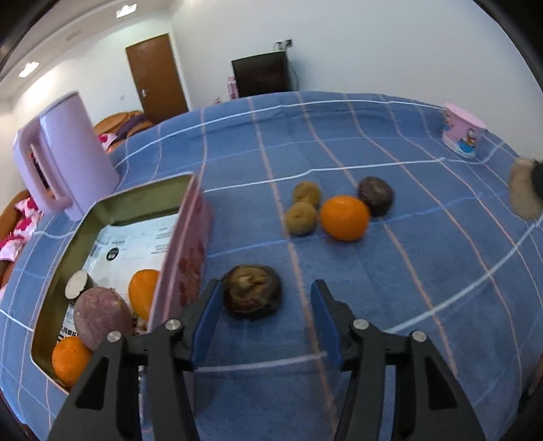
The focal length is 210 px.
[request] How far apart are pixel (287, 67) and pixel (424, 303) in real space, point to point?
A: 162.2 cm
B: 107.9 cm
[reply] A: 162.2 cm
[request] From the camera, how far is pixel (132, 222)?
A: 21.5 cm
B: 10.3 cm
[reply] A: 21.5 cm
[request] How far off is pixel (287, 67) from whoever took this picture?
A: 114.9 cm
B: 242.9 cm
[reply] A: 114.9 cm
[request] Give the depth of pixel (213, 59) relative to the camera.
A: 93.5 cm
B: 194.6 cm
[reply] B: 194.6 cm
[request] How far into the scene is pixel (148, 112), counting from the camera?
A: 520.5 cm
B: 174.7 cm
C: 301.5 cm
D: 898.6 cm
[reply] C: 301.5 cm
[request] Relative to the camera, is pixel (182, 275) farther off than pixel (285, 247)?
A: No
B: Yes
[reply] A: No
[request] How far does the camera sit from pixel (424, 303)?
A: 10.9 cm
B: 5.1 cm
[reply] A: 10.9 cm
